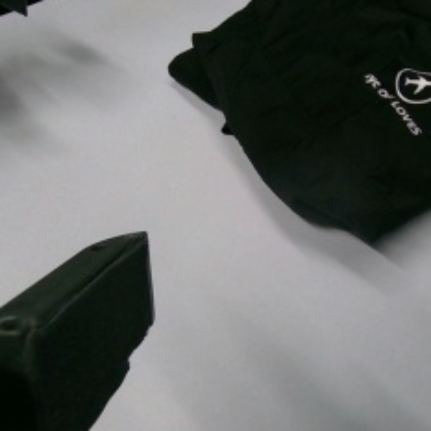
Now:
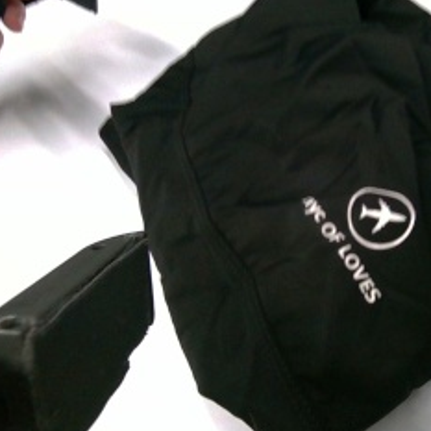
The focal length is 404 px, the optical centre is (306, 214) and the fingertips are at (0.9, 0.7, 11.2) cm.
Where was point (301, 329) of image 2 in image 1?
[364, 152]
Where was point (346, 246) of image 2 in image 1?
[396, 102]
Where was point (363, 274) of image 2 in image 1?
[409, 118]
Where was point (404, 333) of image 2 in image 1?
out of view
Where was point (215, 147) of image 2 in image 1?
[289, 51]
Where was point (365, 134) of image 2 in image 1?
[402, 41]
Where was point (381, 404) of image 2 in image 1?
[423, 199]
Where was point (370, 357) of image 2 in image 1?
[416, 166]
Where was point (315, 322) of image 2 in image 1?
[375, 147]
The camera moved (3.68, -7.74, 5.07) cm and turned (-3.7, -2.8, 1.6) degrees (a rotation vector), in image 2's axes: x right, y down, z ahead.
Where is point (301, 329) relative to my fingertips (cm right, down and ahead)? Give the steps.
Same point in image 1: (364, 152)
Lens distortion: small
Without the rotation = (364, 152) rotated by (3.7, 2.8, -1.6) degrees = (383, 122)
Disparity in y = 122 - 329 = -207 px
Pixels from centre = 122 - 214 = -92 px
Depth = (focal length * move down - pixels from centre * move ahead) / disparity = (404 * (-7.74) - (-92) * 5.07) / (-207) = (-3126.96 - (-466.44)) / (-207) = -2660.52 / (-207) = 12.9 cm
Right of the camera = (x - centre x) * depth / focal length = (301 - 306) * 12.9 / 404 = -0.2 cm
Down from the camera = (y - centre y) * depth / focal length = (329 - 214) * 12.9 / 404 = 3.7 cm
Offset = (right, down, depth) - fingertips = (-0.2, 3.7, 12.9) - (0.9, 0.7, 11.2) = (-1.1, 3.0, 1.7) cm
If I closed now, would that point be between the fingertips? no
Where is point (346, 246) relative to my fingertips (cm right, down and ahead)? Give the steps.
Same point in image 1: (396, 102)
Lens distortion: small
Without the rotation = (396, 102) rotated by (3.7, 2.8, -1.6) degrees = (415, 69)
Disparity in y = 69 - 246 = -177 px
Pixels from centre = 69 - 214 = -145 px
Depth = (focal length * move down - pixels from centre * move ahead) / disparity = (404 * (-7.74) - (-145) * 5.07) / (-177) = (-3126.96 - (-735.15)) / (-177) = -2391.81 / (-177) = 13.5 cm
Right of the camera = (x - centre x) * depth / focal length = (346 - 306) * 13.5 / 404 = 1.3 cm
Down from the camera = (y - centre y) * depth / focal length = (246 - 214) * 13.5 / 404 = 1.1 cm
Offset = (right, down, depth) - fingertips = (1.3, 1.1, 13.5) - (0.9, 0.7, 11.2) = (0.4, 0.4, 2.3) cm
If I closed now, would that point be between the fingertips? no
